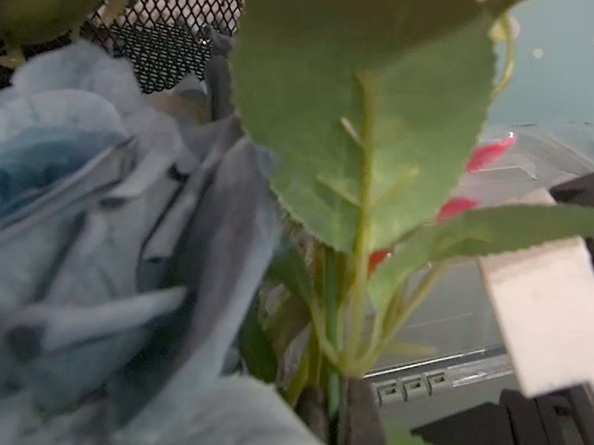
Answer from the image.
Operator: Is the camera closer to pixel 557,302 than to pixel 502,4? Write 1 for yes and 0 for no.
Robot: 0
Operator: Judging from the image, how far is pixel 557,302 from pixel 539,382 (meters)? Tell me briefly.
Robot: Approximately 0.017 m.
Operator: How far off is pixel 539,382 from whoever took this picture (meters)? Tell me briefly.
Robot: 0.103 m or so.
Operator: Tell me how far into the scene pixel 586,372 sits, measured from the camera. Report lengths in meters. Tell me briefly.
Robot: It's roughly 0.101 m from the lens.
